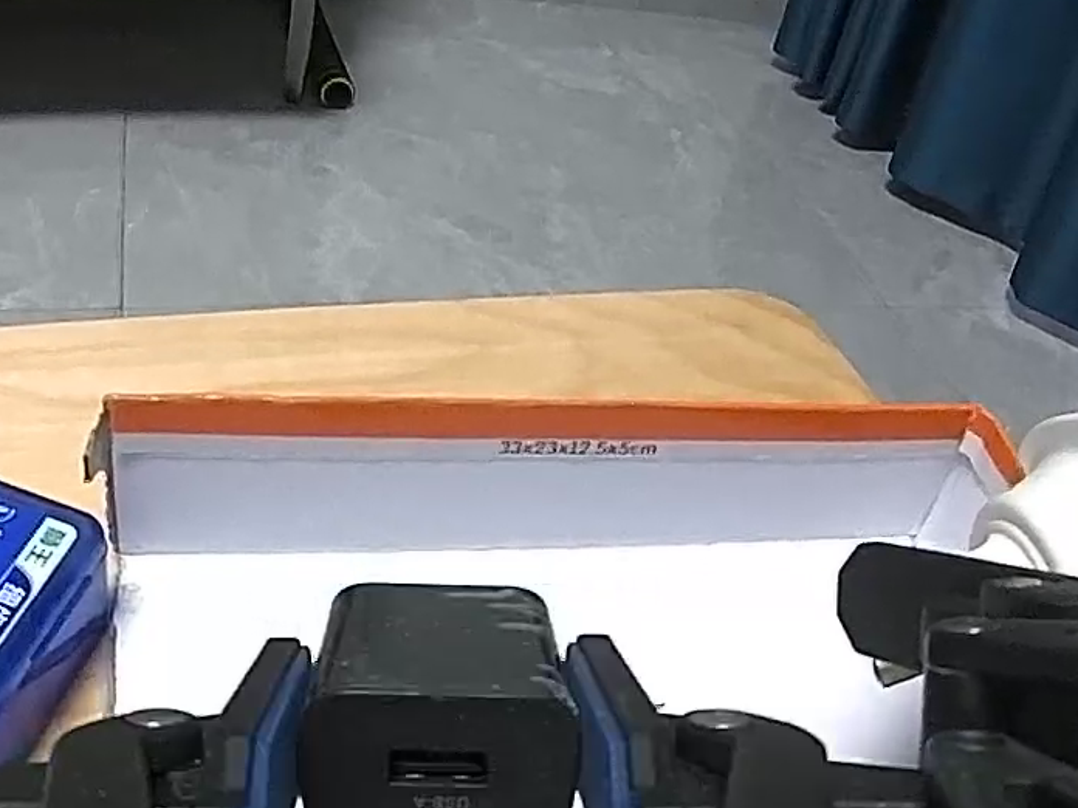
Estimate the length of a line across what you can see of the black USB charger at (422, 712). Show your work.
Physical span ≈ 3.1 cm
Opposite edges: (308, 710), (577, 717)
Apparent span = √((577 - 308)² + (717 - 710)²) = 269 px
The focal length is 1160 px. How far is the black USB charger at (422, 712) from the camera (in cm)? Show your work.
Distance = focal length · physical span / apparent span = 1160 · 3.1 / 269 = 13.4 cm
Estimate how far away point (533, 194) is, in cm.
125.3
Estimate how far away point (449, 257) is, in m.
1.14
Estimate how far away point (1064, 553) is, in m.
0.17
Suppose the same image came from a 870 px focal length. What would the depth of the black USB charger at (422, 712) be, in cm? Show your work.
Distance = focal length · physical span / apparent span = 870 · 3.1 / 269 = 10.0 cm
